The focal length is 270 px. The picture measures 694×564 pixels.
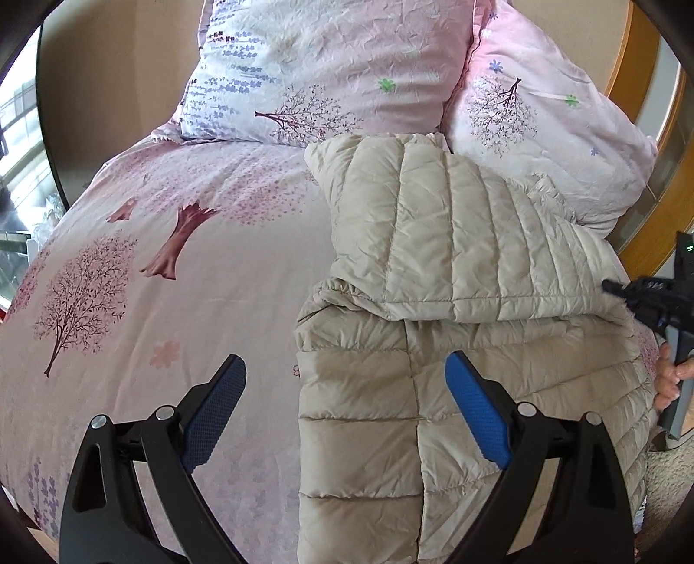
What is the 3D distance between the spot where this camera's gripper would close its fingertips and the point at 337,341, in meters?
0.018

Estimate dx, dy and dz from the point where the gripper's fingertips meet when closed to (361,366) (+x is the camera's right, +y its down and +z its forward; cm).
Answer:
(0.9, 1.2, 1.1)

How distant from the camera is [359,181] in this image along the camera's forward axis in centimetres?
19.9

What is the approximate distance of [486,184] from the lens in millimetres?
213

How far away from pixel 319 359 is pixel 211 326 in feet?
0.273

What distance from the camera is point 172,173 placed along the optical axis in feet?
0.867

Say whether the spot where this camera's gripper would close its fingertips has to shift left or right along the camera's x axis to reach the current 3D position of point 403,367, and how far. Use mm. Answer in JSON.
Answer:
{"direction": "right", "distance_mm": 34}

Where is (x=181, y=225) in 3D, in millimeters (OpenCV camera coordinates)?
(-156, -53, 213)

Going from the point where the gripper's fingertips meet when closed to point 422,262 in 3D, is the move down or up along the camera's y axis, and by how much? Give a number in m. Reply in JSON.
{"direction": "up", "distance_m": 0.048}

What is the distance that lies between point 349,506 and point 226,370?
8.4cm

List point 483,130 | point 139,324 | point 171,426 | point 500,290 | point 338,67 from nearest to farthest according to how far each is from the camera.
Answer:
point 171,426, point 139,324, point 500,290, point 338,67, point 483,130

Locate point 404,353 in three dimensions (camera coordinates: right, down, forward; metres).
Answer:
(0.035, 0.043, 0.154)

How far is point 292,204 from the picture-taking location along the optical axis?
0.263 meters

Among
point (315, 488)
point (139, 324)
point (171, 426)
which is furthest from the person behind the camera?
point (139, 324)

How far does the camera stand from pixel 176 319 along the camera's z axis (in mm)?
160

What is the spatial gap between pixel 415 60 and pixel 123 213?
0.414 m

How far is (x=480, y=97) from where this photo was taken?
303 millimetres

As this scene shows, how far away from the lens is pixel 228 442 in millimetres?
122

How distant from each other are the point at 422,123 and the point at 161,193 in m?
0.358

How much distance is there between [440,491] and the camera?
0.100 meters

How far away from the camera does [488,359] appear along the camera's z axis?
0.524ft

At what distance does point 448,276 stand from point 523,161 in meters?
0.339

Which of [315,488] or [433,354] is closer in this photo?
[315,488]

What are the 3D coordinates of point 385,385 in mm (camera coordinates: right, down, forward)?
(21, 57, 137)

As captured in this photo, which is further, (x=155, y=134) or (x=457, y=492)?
(x=155, y=134)

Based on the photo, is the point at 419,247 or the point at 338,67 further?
the point at 338,67

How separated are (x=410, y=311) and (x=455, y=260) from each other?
52 mm
